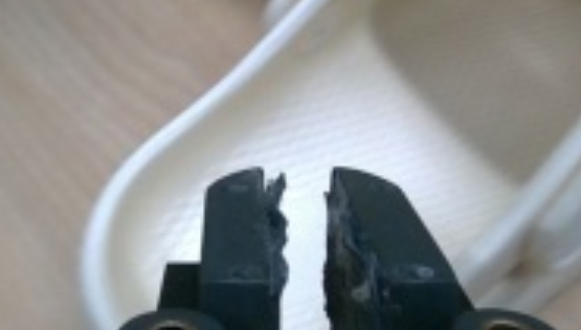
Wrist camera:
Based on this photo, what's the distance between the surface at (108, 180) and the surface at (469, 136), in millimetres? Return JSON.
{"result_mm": 115}
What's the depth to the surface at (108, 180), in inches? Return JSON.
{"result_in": 8.5}
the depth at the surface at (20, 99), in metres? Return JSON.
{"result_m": 0.237}
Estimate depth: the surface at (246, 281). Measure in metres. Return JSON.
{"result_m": 0.078}
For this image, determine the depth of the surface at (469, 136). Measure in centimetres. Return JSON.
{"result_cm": 21.9}
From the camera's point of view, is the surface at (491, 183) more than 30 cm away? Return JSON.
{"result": false}
